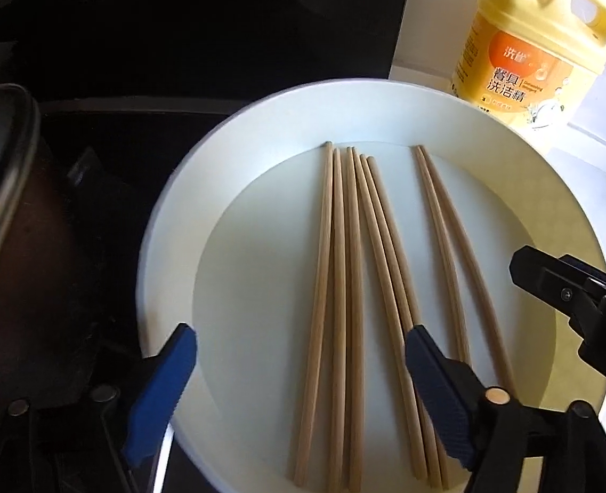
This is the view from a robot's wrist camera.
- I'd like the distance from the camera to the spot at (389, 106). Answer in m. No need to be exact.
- 0.23 meters.
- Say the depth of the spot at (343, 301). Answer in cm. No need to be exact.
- 19 centimeters.
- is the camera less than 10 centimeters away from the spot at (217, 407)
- No.
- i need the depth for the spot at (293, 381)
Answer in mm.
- 172 millimeters.
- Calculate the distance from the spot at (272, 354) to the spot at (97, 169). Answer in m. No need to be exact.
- 0.19 meters.
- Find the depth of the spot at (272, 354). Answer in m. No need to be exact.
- 0.18 meters.
